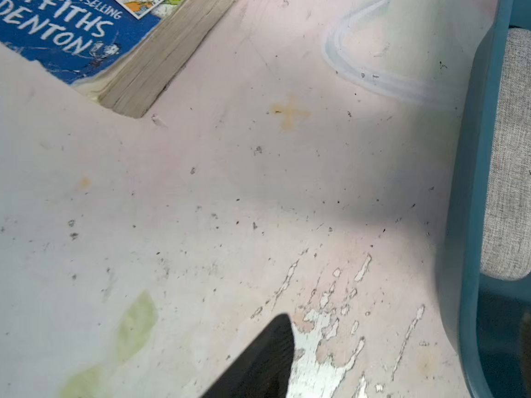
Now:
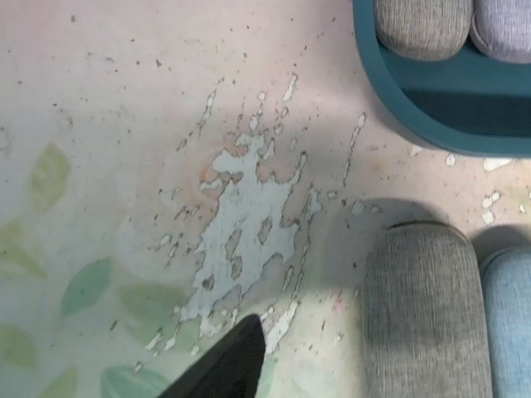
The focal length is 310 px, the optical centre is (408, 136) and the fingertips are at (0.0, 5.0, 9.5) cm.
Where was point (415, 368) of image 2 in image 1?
out of view
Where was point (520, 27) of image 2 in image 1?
out of view
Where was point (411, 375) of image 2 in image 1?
out of view
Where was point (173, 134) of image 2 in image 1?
[252, 300]
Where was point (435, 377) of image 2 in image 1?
out of view
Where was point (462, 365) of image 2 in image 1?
out of view
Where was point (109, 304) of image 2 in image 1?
out of view
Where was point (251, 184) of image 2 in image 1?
[309, 364]
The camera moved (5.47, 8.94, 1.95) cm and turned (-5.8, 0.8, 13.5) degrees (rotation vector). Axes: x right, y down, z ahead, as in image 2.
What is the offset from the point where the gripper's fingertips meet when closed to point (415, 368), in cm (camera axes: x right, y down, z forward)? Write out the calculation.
Same point in image 1: out of view, so can't triangulate
Depth ≈ 13.5 cm
Right of the camera ≈ 0.3 cm
Down from the camera ≈ 9.4 cm
From the fingertips = (right, down, depth) − fingertips = (0.3, 9.4, 13.5) − (0.0, 5.0, 9.5) = (0.3, 4.4, 4.0) cm
If I closed now, would that point be between the fingertips? no
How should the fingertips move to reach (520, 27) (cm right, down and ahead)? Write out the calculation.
Same point in image 1: out of view, so can't triangulate
Depth ≈ 17.2 cm
Right of the camera ≈ 6.3 cm
Down from the camera ≈ -5.7 cm
From the fingertips = (right, down, depth) − fingertips = (6.3, -5.7, 17.2) − (0.0, 5.0, 9.5) = (6.3, -10.7, 7.7) cm
If I closed now, would that point be between the fingertips? no
